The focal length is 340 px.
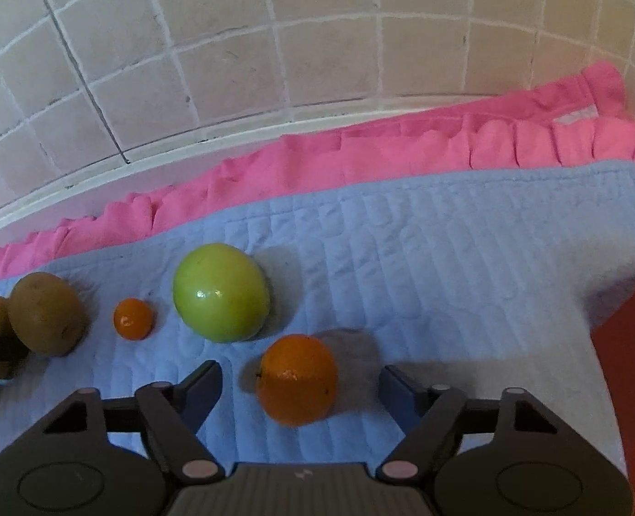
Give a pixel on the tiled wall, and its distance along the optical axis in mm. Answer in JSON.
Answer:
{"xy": [255, 32], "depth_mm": 202}

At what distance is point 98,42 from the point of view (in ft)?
0.578

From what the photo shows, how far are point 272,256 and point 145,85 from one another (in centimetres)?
17.1

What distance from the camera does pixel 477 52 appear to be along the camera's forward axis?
22.4cm

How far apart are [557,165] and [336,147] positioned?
0.625 feet

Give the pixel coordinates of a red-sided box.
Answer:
(634, 375)

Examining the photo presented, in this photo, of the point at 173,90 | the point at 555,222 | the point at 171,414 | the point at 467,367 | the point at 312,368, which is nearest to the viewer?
the point at 171,414

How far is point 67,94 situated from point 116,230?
0.420 ft

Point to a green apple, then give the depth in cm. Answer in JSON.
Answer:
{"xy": [220, 299], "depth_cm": 15.6}

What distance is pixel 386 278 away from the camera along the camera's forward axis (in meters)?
0.191

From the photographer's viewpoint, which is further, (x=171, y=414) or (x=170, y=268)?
(x=170, y=268)

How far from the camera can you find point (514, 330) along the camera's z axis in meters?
0.164

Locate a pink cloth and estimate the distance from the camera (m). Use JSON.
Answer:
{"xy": [392, 156], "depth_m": 0.246}

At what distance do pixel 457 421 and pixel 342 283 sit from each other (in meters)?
0.122

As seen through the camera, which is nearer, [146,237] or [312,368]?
[312,368]

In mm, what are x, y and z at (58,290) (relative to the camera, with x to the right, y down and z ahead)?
(-169, 18, 176)

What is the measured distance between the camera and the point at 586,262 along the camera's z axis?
0.593 ft

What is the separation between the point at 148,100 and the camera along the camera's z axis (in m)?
0.228

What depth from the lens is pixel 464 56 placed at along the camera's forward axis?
8.94 inches

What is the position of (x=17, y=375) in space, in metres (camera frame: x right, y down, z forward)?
(-0.227, 0.084, 0.173)

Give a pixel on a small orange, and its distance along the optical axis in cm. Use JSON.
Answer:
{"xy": [133, 319], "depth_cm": 17.8}

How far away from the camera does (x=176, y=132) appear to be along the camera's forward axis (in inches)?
10.13
